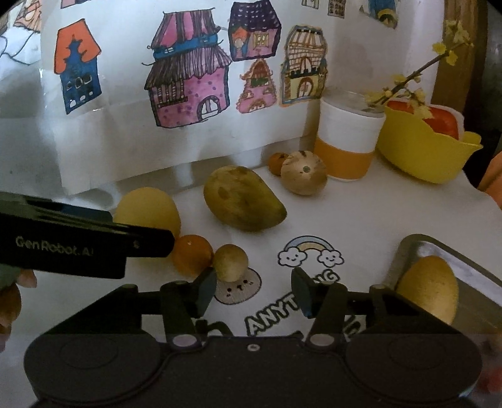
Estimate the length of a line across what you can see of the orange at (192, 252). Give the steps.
True size ≈ 3.1 cm
Edge pixels: (187, 275), (197, 235)
Size in pixels = √((197 - 187)² + (275 - 235)²) = 41 px
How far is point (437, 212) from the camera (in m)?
0.245
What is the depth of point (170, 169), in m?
0.233
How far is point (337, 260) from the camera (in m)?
0.192
